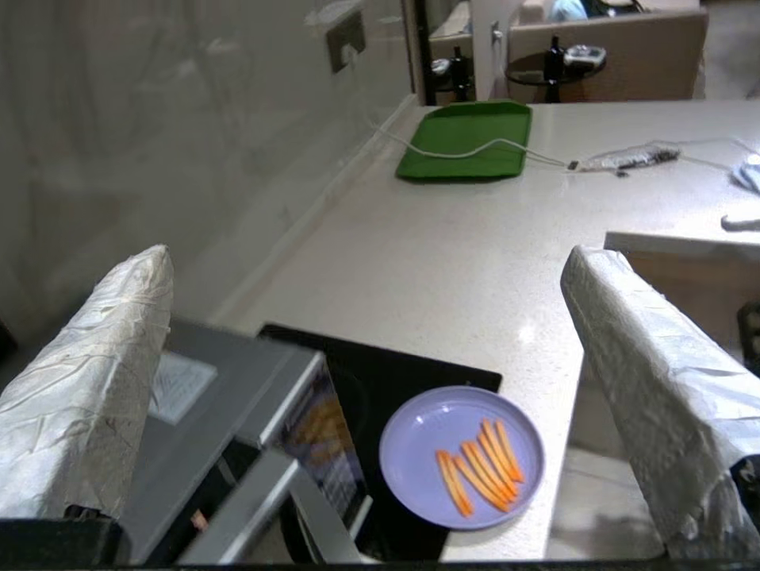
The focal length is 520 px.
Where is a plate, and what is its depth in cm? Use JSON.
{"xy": [437, 421], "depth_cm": 69.9}
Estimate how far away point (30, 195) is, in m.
0.67
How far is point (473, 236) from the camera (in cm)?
103.5
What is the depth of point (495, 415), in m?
0.69
